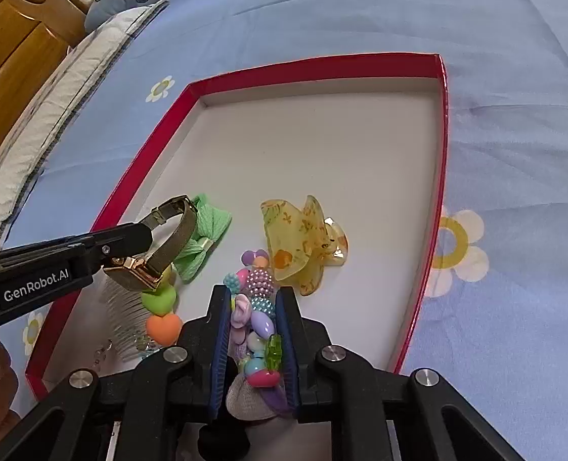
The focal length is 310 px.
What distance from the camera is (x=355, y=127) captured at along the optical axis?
0.18 metres

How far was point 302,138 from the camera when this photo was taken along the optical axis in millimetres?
191

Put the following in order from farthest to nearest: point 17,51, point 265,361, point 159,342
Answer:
1. point 17,51
2. point 159,342
3. point 265,361

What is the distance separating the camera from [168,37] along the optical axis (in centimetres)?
41.8

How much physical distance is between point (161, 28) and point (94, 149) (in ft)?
1.07

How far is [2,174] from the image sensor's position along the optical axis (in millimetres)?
379

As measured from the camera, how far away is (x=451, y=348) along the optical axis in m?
0.10

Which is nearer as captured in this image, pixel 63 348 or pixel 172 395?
pixel 172 395

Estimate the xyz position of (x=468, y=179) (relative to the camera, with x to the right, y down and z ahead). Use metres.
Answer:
(0.092, -0.024, 0.134)

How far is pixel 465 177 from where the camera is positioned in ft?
0.44

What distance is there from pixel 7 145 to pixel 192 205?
71.2cm

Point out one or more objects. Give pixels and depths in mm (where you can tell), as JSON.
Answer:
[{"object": "white floor", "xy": [361, 163], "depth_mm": 164}, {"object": "clear plastic hair comb", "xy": [126, 317]}]

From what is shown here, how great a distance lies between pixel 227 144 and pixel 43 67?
921 mm

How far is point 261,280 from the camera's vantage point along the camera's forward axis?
13.5 cm

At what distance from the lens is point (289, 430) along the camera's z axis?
11.1 cm

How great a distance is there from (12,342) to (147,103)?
1.046 feet

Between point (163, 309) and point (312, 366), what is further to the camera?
point (163, 309)

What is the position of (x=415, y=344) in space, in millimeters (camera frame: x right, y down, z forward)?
(54, 46, 111)
